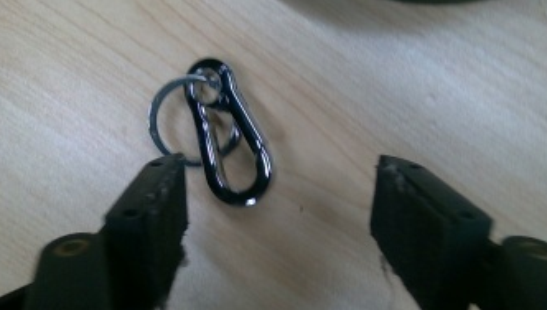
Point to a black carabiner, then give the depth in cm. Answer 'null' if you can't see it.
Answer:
<231, 142>, 12.0cm
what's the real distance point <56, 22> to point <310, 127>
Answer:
Approx. 9.4cm
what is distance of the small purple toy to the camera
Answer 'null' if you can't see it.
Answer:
null
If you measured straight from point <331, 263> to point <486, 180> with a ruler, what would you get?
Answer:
Approx. 5.9cm
